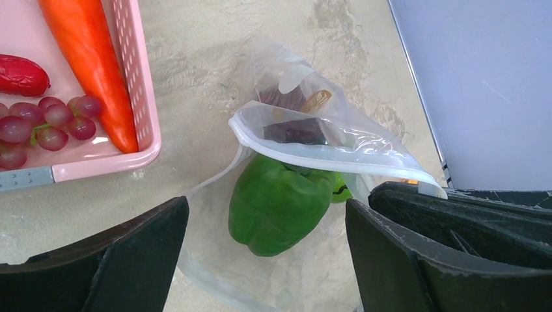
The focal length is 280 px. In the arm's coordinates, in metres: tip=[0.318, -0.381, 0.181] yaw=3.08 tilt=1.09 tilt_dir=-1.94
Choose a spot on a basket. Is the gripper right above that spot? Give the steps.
Basket: pixel (106, 162)
Going straight down, the gripper lands at: (189, 203)
Gap right in the image ≈ -0.076 m
Gap up in the image ≈ 0.025 m
Image right, in the arm's axes = (cos(yaw), sin(yaw)) = (cos(3.08), sin(3.08)) = (-0.998, 0.062)
Image up, in the arm's axes = (-sin(yaw), cos(yaw)) = (-0.062, -0.998)
Move = gap right * image right + gap up * image up = -0.076 * (-0.998, 0.062) + 0.025 * (-0.062, -0.998) = (0.074, -0.030) m
New position = tip + move = (0.318, -0.381) + (0.074, -0.030) = (0.392, -0.411) m
Distance to move = sqrt(0.074^2 + (-0.030)^2) = 0.080 m
Lined up (within 0.02 m)? 0.080 >= 0.02, so no
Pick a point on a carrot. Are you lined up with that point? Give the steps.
Carrot: pixel (73, 16)
Going straight down, the gripper lands at: (189, 203)
Gap right in the image ≈ -0.110 m
Gap up in the image ≈ 0.144 m
Image right, in the arm's axes = (cos(yaw), sin(yaw)) = (cos(3.08), sin(3.08)) = (-0.998, 0.062)
Image up, in the arm's axes = (-sin(yaw), cos(yaw)) = (-0.062, -0.998)
Move = gap right * image right + gap up * image up = -0.110 * (-0.998, 0.062) + 0.144 * (-0.062, -0.998) = (0.101, -0.151) m
New position = tip + move = (0.318, -0.381) + (0.101, -0.151) = (0.419, -0.532) m
Distance to move = sqrt(0.101^2 + (-0.151)^2) = 0.182 m
Lined up (within 0.02 m)? 0.182 >= 0.02, so no
